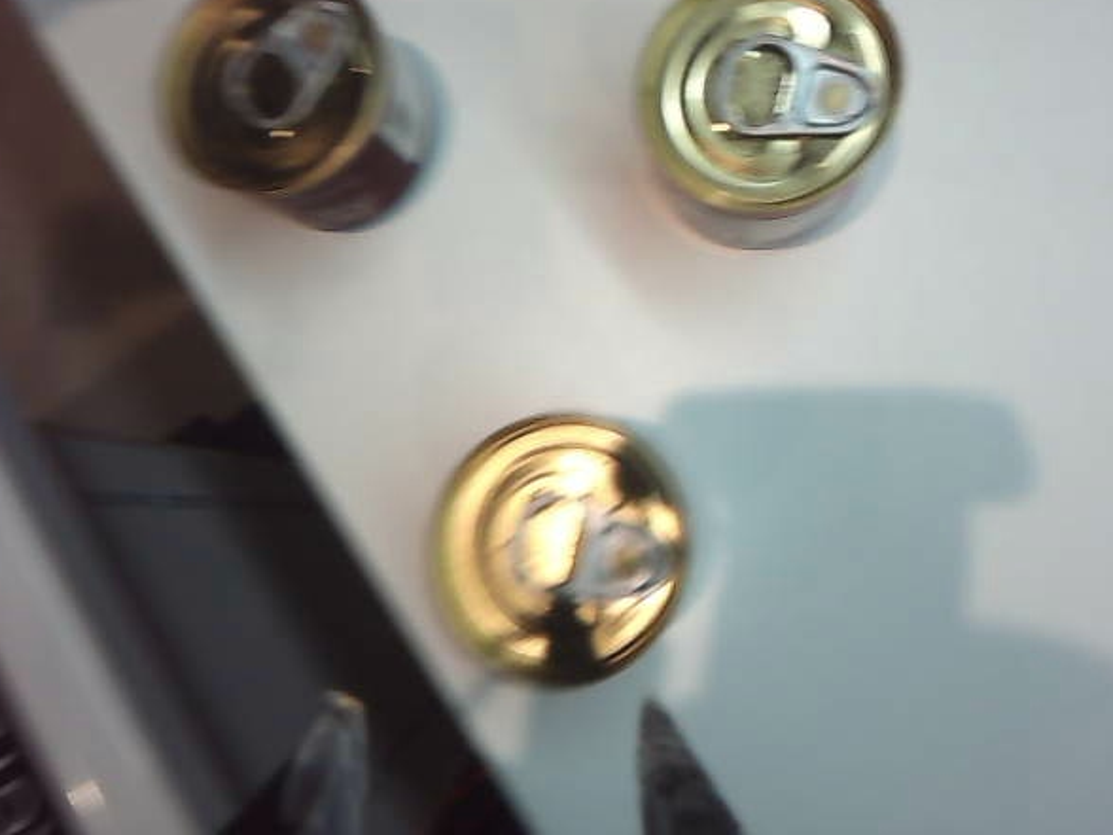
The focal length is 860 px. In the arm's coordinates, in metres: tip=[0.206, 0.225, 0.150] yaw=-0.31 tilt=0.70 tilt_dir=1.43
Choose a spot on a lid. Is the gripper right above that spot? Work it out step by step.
Lid: at (561, 555)
Going straight down, the gripper lands at: (604, 614)
Gap right in the picture: about -0.010 m
Gap up in the picture: about 0.012 m
Picture right, in the arm's axes = (cos(yaw), sin(yaw)) = (cos(-0.31), sin(-0.31)) = (0.952, -0.305)
Picture up, in the arm's axes = (-sin(yaw), cos(yaw)) = (0.305, 0.952)
Move = gap right * picture right + gap up * picture up = -0.010 * (0.952, -0.305) + 0.012 * (0.305, 0.952) = (-0.006, 0.014) m
New position = tip + move = (0.206, 0.225) + (-0.006, 0.014) = (0.200, 0.239) m
Length of the move = sqrt((-0.006)^2 + 0.014^2) = 0.015 m
Lined up (within 0.02 m)? 0.015 < 0.02, so yes
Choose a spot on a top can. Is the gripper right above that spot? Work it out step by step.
Top can: at (771, 63)
Going straight down, the gripper lands at: (604, 614)
Gap right in the picture: about 0.034 m
Gap up in the picture: about 0.117 m
Picture right, in the arm's axes = (cos(yaw), sin(yaw)) = (cos(-0.31), sin(-0.31)) = (0.952, -0.305)
Picture up, in the arm's axes = (-sin(yaw), cos(yaw)) = (0.305, 0.952)
Move = gap right * picture right + gap up * picture up = 0.034 * (0.952, -0.305) + 0.117 * (0.305, 0.952) = (0.068, 0.101) m
New position = tip + move = (0.206, 0.225) + (0.068, 0.101) = (0.274, 0.326) m
Length of the move = sqrt(0.068^2 + 0.101^2) = 0.122 m
Lined up (within 0.02 m)? 0.122 >= 0.02, so no
